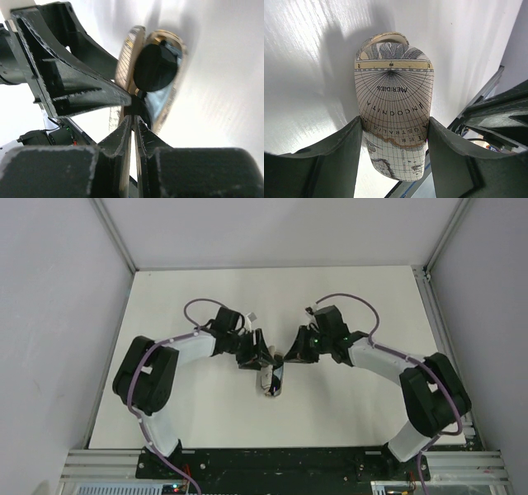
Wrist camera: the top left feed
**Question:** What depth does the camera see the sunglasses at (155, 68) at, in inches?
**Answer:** 7.2 in

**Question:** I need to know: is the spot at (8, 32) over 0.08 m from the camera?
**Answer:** Yes

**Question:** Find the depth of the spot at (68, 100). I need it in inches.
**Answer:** 7.2 in

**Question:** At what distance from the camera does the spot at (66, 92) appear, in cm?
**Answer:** 17.6 cm

